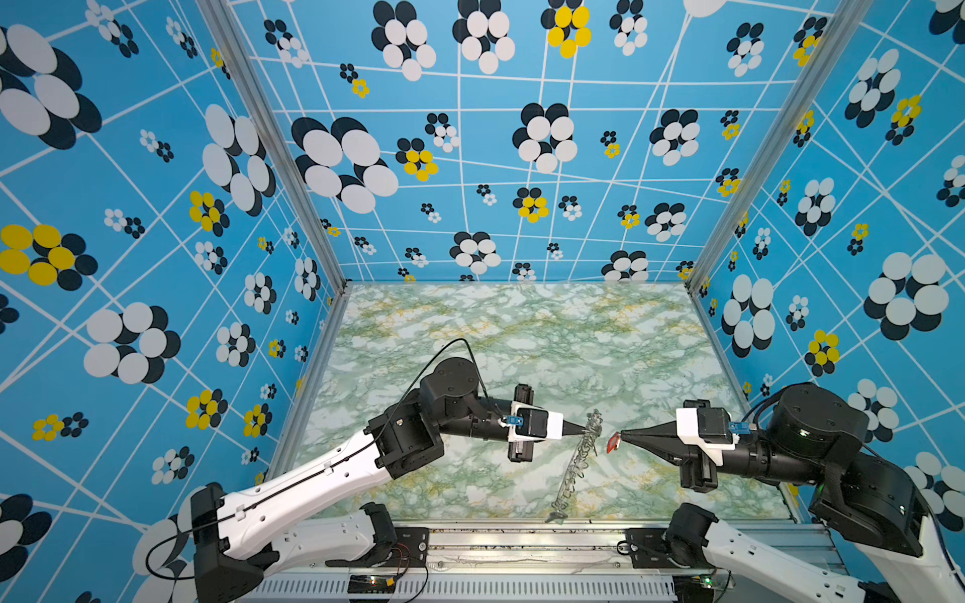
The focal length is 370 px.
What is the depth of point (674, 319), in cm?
112.9
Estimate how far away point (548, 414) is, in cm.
42.2
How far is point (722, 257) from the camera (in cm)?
110.9
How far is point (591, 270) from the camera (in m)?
1.23
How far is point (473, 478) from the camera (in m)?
0.84
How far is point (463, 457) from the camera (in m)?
0.87
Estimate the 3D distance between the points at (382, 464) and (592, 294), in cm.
90.9
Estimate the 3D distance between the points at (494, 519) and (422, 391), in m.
0.50
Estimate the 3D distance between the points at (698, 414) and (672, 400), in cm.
63.9
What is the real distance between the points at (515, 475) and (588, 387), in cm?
29.9
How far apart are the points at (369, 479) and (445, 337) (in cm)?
65.7
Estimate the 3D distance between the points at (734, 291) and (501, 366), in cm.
70.6
